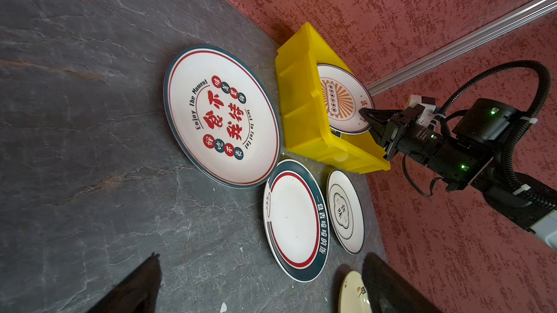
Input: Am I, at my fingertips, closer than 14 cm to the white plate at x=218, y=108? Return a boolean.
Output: false
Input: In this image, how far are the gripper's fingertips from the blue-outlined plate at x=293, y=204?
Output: 27.8 cm
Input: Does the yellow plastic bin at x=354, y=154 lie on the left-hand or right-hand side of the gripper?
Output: right
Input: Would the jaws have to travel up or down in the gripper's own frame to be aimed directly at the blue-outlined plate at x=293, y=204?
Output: down
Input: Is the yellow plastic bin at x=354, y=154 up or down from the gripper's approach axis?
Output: down
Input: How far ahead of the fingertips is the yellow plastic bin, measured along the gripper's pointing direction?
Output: 30.2 cm
